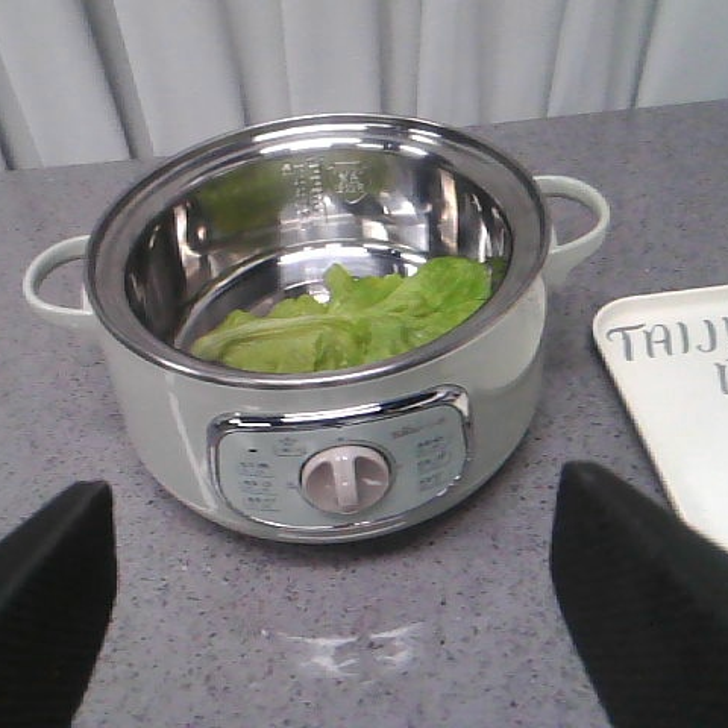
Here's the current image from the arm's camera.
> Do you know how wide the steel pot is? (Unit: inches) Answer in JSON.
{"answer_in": 9.9}
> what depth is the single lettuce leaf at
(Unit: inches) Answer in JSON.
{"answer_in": 16.7}
